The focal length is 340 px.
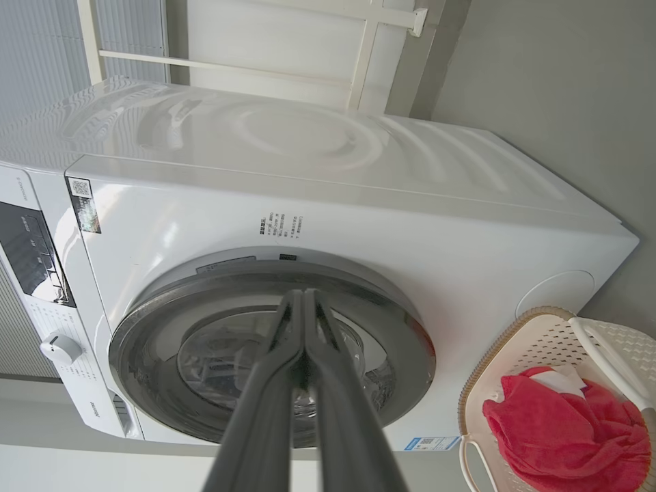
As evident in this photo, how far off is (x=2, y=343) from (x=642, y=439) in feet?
7.436

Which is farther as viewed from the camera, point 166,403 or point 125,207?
point 166,403

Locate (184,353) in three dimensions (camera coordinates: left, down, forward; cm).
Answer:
(21.8, 16.4, 48.7)

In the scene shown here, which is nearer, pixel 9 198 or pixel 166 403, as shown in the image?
pixel 9 198

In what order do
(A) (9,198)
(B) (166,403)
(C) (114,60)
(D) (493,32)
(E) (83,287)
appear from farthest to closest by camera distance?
1. (C) (114,60)
2. (D) (493,32)
3. (B) (166,403)
4. (E) (83,287)
5. (A) (9,198)

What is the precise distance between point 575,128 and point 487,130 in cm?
23.7

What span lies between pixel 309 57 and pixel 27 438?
215.7 cm

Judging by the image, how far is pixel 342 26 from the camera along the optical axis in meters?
1.053

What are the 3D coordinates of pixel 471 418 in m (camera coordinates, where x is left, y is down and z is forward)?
(-0.229, 0.277, 0.560)

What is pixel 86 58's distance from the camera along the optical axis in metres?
0.945

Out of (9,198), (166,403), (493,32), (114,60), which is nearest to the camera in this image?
(9,198)

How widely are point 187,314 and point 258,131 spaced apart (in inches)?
12.00

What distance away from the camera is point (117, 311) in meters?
0.444

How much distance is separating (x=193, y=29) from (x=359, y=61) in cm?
53.8

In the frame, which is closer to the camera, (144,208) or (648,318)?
(144,208)

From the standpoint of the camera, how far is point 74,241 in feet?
1.238

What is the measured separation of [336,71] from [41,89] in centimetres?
98.4

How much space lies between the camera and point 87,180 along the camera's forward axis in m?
0.338

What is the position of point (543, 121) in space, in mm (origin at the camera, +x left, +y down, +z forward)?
(-386, -224, 635)

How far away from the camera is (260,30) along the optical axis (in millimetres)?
1033

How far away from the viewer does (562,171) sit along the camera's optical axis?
58.6cm

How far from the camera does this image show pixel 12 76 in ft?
3.102

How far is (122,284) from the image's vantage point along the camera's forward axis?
41.7cm
